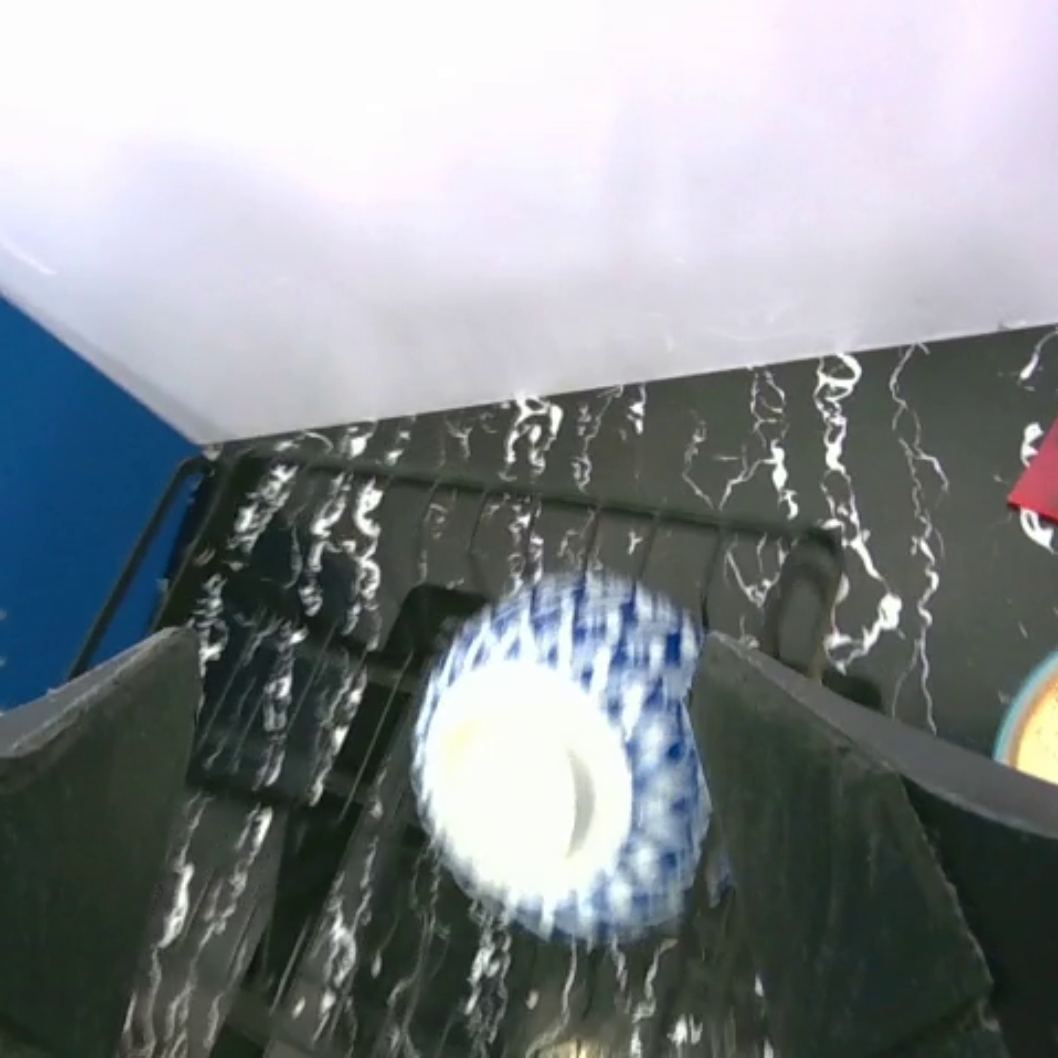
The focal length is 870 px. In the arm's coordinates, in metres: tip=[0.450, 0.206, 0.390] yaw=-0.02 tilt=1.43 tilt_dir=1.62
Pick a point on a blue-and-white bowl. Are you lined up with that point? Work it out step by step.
Blue-and-white bowl: pixel (557, 771)
Where the gripper would land if lowered straight down: (625, 799)
Error right in the picture ≈ -0.014 m
Error up in the picture ≈ 0.006 m
Picture right, in the arm's axes = (cos(yaw), sin(yaw)) = (cos(-0.02), sin(-0.02)) = (1.000, -0.020)
Picture up, in the arm's axes = (-sin(yaw), cos(yaw)) = (0.020, 1.000)
Move = error right × picture right + error up × picture up = -0.014 × (1.000, -0.020) + 0.006 × (0.020, 1.000) = (-0.014, 0.006) m
Goal = tip + move = (0.450, 0.206) + (-0.014, 0.006) = (0.436, 0.212) m
Length of the move = √((-0.014)² + 0.006²) = 0.015 m
Lined up (within 0.02 m)? 0.015 < 0.02, so yes
